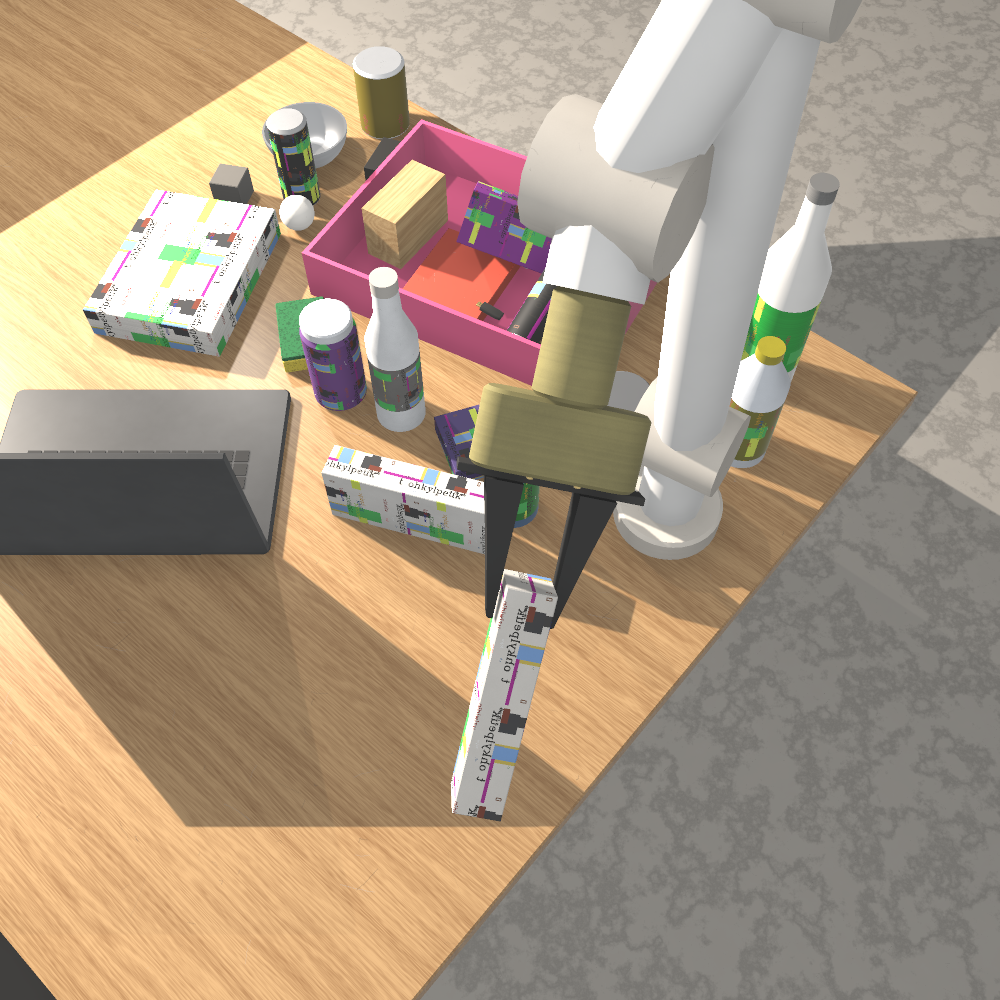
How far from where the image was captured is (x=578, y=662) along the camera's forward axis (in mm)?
1088

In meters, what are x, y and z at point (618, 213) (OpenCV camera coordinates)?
(0.074, -0.179, 0.644)

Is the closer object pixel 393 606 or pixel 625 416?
pixel 625 416

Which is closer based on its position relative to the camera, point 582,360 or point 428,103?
point 582,360

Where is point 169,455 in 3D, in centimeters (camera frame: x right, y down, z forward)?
(-31.1, -4.2, 96.7)

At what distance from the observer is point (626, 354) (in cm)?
131.7

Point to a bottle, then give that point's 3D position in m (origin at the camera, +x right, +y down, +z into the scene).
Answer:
(795,276), at (0.321, -0.243, 1.117)

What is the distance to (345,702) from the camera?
1.065m

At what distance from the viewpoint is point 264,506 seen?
118.0cm

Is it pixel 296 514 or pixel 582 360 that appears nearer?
pixel 582 360

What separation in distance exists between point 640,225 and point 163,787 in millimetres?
725

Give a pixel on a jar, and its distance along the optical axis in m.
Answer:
(333,354), 1.174 m

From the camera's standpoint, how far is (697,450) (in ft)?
3.306

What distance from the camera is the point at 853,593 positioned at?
6.989 feet

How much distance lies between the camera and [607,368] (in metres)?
0.691

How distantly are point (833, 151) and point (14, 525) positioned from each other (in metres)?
2.509

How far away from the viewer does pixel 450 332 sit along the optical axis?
1.287 m

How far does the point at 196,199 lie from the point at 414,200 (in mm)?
309

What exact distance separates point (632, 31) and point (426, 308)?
7.599 ft
